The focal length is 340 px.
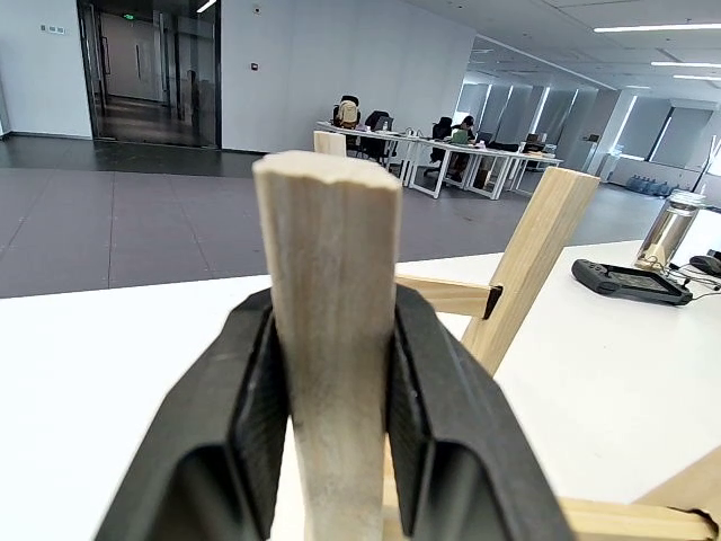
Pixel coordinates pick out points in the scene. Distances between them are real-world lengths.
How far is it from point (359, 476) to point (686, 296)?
0.896m

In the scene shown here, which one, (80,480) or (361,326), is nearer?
(361,326)

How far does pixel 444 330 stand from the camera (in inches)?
2.73

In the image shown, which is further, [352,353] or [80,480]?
[80,480]

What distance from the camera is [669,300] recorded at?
67.9cm

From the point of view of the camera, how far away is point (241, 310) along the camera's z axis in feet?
0.245

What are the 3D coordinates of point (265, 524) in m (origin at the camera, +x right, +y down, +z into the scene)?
(-0.017, 0.046, 0.066)

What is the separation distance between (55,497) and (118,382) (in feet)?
0.347

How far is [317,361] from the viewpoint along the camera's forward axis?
6.8 cm

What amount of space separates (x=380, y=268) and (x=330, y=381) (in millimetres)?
27

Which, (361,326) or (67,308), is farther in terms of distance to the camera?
(67,308)

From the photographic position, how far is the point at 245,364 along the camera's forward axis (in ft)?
0.202

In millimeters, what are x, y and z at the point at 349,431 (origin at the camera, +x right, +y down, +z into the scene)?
(-1, 34, 79)

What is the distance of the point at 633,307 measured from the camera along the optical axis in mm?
656

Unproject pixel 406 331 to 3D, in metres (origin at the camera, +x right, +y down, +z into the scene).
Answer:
(0.010, 0.009, 0.068)

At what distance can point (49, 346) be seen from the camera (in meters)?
0.326

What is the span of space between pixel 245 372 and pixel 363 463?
1.67 inches

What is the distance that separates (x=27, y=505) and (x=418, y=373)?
28.3cm

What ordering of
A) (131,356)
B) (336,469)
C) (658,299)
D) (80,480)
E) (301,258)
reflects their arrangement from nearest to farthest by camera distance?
(301,258), (336,469), (80,480), (131,356), (658,299)

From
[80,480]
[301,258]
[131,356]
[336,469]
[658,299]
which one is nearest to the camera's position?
[301,258]

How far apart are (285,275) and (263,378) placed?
0.019 meters

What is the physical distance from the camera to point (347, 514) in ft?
0.300

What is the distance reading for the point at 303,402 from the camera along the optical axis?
76 millimetres
